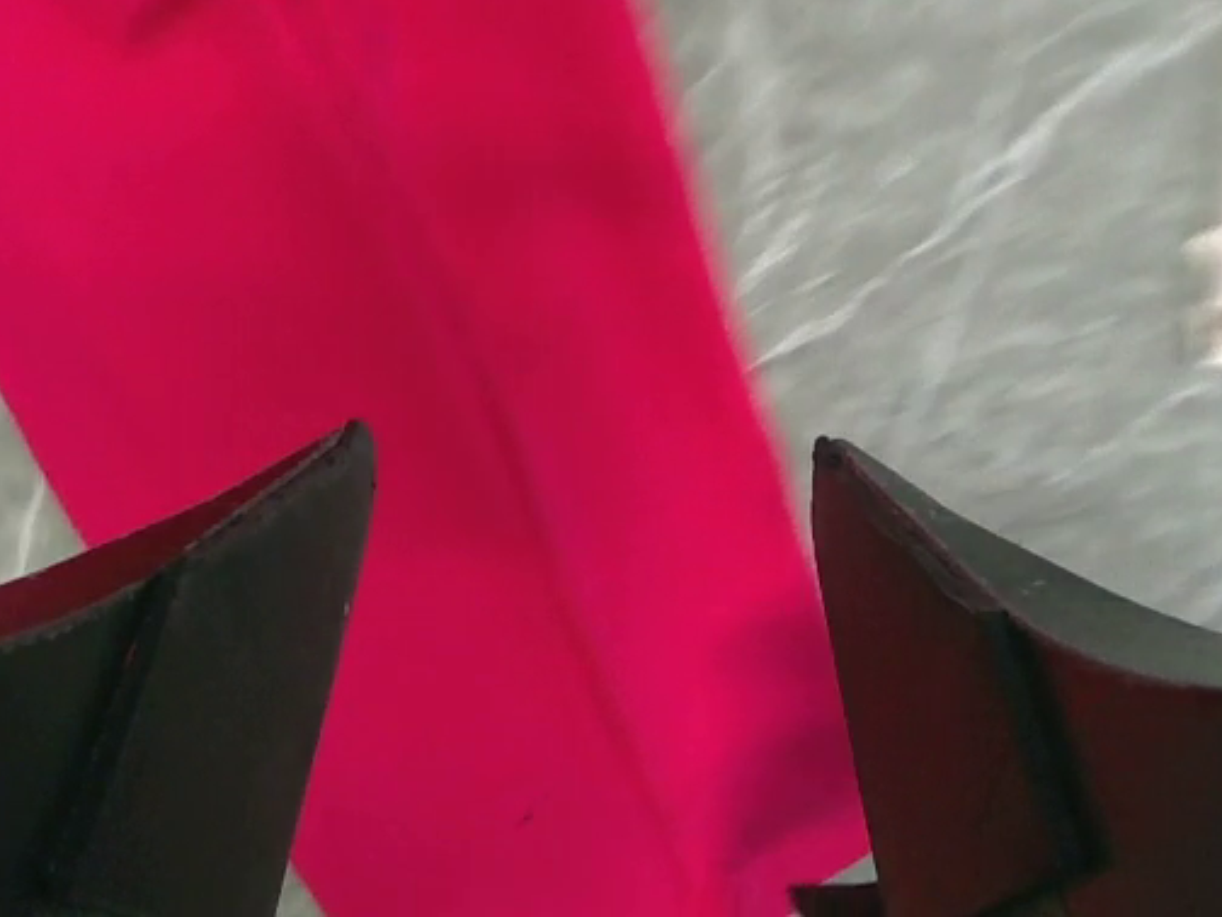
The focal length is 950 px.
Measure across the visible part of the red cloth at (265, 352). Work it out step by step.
Actual span: about 20.6 cm
Opposite edges: (26, 427), (690, 219)
Span in the image = sqrt((690 - 26)^2 + (427 - 219)^2) = 696 px
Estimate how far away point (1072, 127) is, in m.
0.41
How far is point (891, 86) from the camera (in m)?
0.36
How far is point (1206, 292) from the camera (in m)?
0.49
